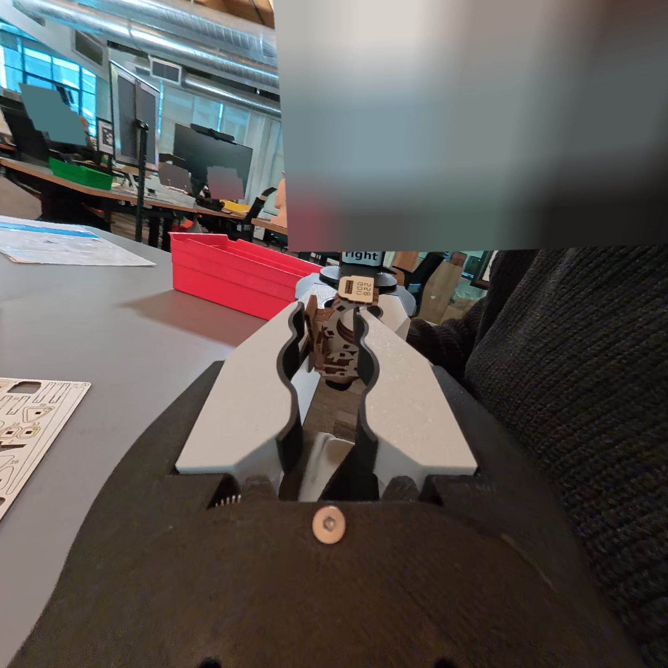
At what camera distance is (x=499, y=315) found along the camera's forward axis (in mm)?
240

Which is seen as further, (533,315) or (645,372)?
(533,315)

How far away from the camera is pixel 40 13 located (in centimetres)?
457.0

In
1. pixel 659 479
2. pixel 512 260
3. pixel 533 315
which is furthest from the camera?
pixel 512 260

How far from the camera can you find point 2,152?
325.1 centimetres

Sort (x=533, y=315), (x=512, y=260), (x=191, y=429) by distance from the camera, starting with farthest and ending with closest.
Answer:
(x=512, y=260)
(x=533, y=315)
(x=191, y=429)

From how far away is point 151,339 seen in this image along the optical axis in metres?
0.356

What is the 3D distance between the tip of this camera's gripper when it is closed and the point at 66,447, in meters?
0.215

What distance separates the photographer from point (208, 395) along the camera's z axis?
0.081m

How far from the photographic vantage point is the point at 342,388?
0.296m

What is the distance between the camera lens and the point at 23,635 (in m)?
0.119

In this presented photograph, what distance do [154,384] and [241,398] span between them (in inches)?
10.07

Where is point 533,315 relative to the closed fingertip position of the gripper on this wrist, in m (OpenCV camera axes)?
(0.127, 0.002, 0.025)

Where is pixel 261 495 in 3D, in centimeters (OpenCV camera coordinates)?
(-1.5, 3.3, 5.7)

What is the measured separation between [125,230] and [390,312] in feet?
15.186

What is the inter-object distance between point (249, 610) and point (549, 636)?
0.042 meters

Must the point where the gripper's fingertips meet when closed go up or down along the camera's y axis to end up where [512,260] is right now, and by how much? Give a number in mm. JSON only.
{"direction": "up", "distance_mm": 52}

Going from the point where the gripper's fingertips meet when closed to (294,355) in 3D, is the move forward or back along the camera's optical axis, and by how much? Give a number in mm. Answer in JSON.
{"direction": "back", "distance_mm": 48}

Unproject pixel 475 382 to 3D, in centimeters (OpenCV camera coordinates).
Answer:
(11.1, 3.8, 22.1)

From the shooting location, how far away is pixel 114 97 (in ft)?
3.378

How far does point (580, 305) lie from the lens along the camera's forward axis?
0.149 metres

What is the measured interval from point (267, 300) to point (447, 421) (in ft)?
1.551

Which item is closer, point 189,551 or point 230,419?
point 189,551

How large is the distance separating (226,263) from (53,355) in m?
0.275

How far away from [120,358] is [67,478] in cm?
15.3

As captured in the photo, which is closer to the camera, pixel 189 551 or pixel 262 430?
pixel 189 551

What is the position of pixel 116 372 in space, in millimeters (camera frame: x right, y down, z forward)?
(-220, 38, 283)
